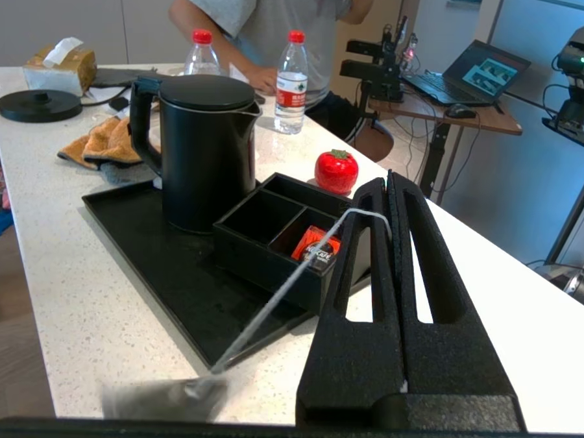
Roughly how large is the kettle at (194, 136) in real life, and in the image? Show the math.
Actual size ≈ 21.3 cm
Opposite edges: (191, 231), (196, 74)
Apparent size = √((196 - 191)² + (231 - 74)²) = 157 px
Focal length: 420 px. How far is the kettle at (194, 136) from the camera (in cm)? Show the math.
Distance from the camera = focal length × actual size / apparent size = 420 × 21.3 / 157 = 57.0 cm
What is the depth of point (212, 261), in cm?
53.9
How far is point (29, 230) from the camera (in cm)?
54.5
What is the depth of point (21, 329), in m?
1.38
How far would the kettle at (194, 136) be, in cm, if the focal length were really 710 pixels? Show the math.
Distance from the camera = focal length × actual size / apparent size = 710 × 21.3 / 157 = 96.3 cm
